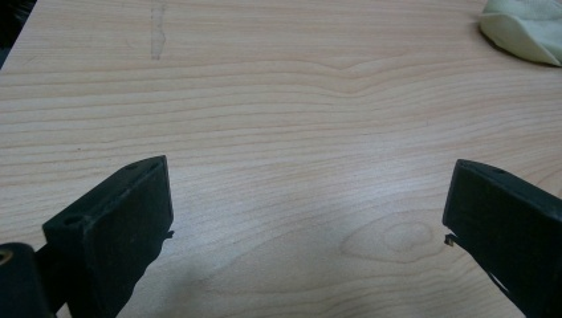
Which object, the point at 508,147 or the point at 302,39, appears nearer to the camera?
the point at 508,147

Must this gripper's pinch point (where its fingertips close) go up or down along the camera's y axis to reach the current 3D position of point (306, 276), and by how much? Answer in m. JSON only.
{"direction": "down", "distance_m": 0.038}

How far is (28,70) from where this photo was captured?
160mm

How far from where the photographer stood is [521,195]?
0.221 feet

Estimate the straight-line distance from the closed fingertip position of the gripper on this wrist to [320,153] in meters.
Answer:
0.039

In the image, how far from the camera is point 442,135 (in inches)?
6.67

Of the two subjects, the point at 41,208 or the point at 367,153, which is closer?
the point at 41,208

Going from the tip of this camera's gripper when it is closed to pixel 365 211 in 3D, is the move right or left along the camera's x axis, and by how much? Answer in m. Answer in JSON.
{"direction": "right", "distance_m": 0.029}

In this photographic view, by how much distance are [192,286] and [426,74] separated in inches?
8.00

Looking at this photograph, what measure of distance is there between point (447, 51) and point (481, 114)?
0.076 m

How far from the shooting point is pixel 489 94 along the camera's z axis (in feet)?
0.664

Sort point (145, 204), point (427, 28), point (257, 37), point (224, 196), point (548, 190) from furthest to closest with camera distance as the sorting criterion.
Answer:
point (427, 28), point (257, 37), point (548, 190), point (224, 196), point (145, 204)

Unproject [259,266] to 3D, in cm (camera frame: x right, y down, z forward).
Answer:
(-0.9, 4.1, 11.1)

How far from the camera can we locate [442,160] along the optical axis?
157 mm

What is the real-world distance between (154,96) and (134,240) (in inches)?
4.43

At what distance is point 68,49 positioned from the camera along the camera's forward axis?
0.176 meters

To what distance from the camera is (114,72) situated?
6.64 inches

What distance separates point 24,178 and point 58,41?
0.345ft

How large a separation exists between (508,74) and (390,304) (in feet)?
0.705

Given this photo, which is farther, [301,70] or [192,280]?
[301,70]

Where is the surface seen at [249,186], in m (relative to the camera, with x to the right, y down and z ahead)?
(-0.014, 0.012, 0.132)

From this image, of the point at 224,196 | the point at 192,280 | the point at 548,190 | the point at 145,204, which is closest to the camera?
the point at 145,204

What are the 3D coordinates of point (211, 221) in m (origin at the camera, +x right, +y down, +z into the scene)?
(-0.029, 0.026, 0.119)

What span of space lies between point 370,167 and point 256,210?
0.063 metres

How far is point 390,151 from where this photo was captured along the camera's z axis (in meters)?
0.156

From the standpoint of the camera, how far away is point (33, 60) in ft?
0.546

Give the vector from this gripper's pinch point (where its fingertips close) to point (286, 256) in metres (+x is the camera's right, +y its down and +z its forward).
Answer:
(-0.007, 0.031, 0.001)
